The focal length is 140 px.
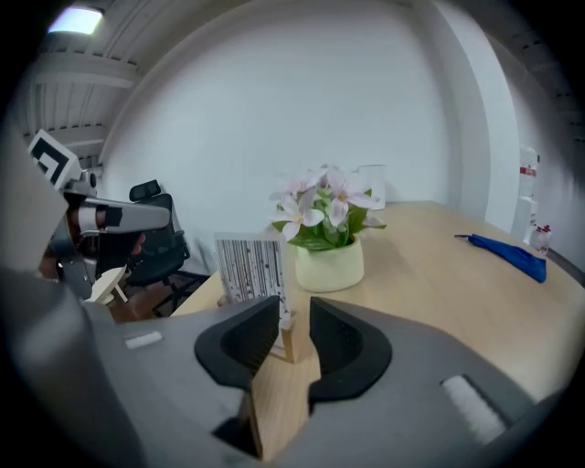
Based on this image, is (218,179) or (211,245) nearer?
(218,179)

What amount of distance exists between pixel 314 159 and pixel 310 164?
0.127 feet

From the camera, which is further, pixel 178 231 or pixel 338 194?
pixel 178 231

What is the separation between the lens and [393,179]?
0.713 meters

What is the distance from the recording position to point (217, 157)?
0.866 m

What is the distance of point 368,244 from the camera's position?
346mm

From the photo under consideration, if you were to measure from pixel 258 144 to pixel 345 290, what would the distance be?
923 mm

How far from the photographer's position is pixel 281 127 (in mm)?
725

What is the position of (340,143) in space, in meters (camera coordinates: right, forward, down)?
(0.266, 0.703, -0.503)

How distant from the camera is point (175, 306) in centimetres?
98.4

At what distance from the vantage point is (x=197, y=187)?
0.989 meters

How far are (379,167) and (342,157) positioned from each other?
24.6 centimetres

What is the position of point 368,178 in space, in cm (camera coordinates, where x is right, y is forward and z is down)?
(36.3, 60.5, -24.9)

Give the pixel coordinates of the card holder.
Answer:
[252,267]

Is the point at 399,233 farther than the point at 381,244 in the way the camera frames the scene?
Yes

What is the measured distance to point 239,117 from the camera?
734 millimetres

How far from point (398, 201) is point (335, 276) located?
844 millimetres

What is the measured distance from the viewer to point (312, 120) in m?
0.680
